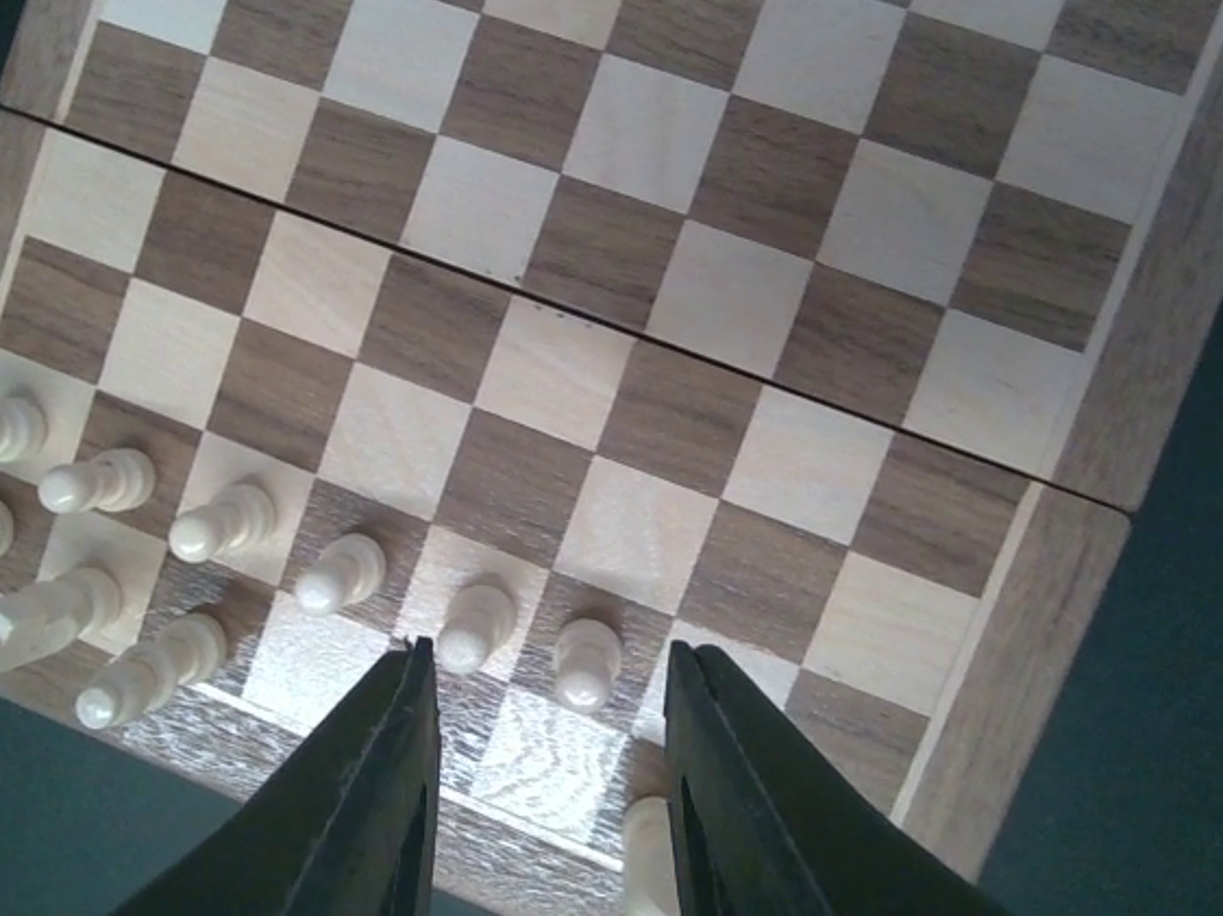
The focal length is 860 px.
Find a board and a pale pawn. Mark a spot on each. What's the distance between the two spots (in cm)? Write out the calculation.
Board: at (899, 588), depth ≈ 19.1 cm
Pale pawn: at (116, 481), depth ≈ 20.2 cm
Gap across the image ≈ 18.3 cm
Depth gap = 20.2 − 19.1 = 1.1 cm
Distance = √(gap across the image² + depth gap²) = √(18.3² + 1.1²) = 18.3 cm
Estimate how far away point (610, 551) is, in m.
0.198
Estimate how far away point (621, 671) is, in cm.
19.9
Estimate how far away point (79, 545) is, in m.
0.215
